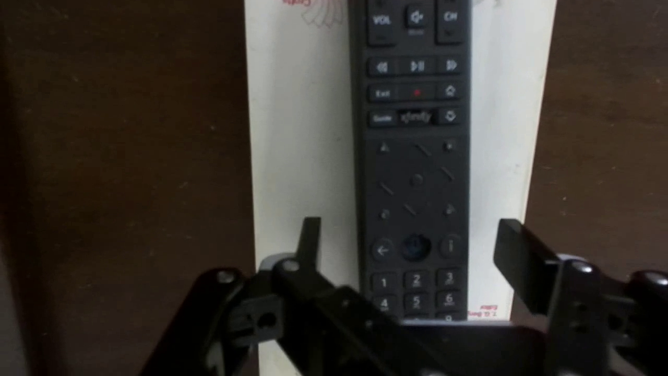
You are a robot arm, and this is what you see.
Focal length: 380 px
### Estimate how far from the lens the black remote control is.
14.0 centimeters

